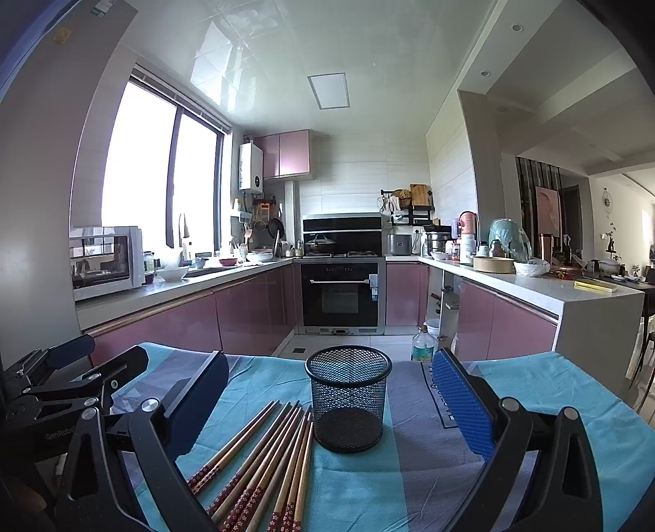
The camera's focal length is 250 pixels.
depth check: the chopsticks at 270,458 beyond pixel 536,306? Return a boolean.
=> false
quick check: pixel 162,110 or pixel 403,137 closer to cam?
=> pixel 162,110
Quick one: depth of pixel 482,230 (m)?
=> 1.51 m
